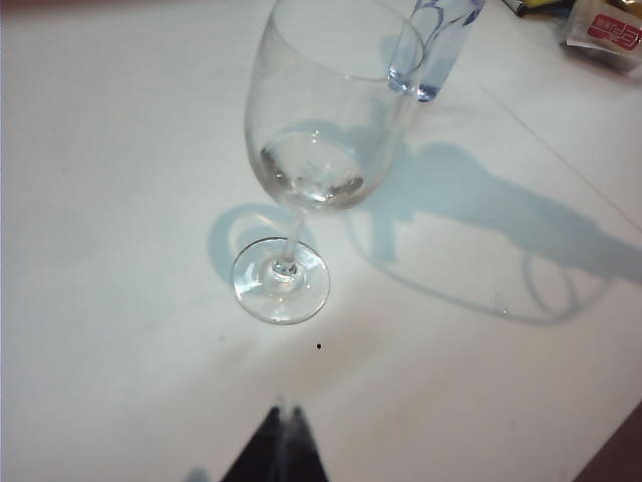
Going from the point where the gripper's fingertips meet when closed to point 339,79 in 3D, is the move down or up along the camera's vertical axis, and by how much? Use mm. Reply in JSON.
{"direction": "up", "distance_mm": 98}

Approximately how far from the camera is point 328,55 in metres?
0.206

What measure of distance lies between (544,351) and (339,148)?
10.52 inches

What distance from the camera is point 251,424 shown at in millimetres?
281

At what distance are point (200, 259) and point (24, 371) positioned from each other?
0.125 meters

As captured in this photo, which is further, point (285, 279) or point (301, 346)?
point (285, 279)

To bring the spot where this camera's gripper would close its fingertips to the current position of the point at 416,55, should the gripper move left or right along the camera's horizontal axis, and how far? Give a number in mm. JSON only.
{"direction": "right", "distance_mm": 46}

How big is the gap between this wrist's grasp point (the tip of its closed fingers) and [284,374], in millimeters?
215

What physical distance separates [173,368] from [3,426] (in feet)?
0.303

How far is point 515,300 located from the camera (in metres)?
0.384

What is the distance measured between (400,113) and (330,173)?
39mm

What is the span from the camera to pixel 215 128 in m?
0.418

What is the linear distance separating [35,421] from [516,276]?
1.195ft

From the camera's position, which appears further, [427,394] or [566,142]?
[566,142]

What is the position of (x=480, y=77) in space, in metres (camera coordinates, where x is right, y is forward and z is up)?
(0.190, 0.574, 0.206)

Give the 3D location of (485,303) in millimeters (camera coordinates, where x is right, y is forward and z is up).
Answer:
(128, 374, -50)

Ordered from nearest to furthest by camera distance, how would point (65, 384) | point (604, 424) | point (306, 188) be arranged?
point (306, 188) → point (65, 384) → point (604, 424)

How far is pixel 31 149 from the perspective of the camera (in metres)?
0.358

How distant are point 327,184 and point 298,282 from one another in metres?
0.144

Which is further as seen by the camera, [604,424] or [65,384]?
[604,424]

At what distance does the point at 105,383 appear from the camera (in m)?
0.275

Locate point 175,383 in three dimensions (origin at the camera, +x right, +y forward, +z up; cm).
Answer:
(-9.6, 28.4, -8.8)

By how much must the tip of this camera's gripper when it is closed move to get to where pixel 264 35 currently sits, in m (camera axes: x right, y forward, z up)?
(-0.017, 0.088, 0.120)

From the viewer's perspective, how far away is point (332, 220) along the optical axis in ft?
1.272

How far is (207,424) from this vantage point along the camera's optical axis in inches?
10.84

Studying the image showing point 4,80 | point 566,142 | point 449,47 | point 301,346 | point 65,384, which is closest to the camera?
point 65,384

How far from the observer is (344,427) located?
0.960 ft
